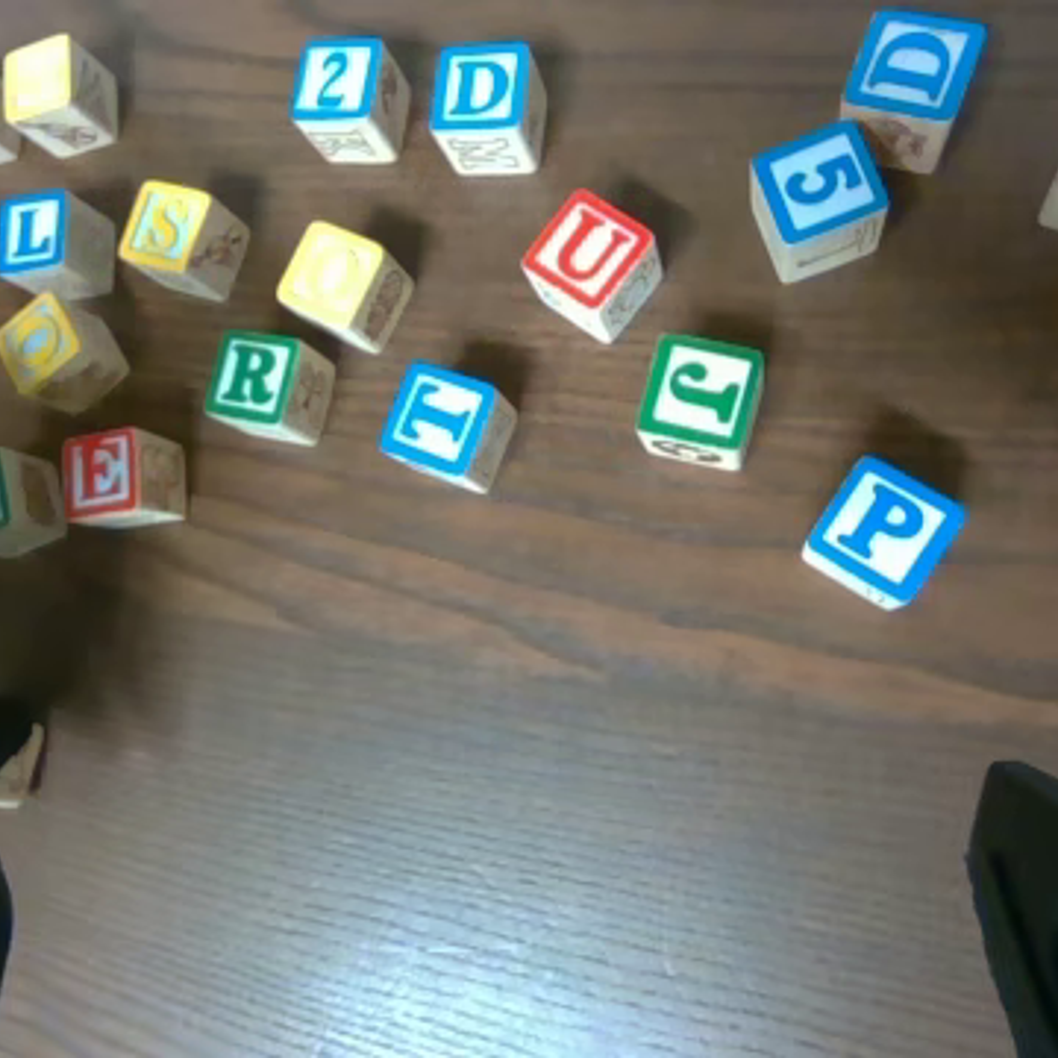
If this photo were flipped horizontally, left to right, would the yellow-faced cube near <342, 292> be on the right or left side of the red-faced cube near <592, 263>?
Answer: right
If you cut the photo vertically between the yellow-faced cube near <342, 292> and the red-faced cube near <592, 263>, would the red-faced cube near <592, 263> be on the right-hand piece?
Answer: yes
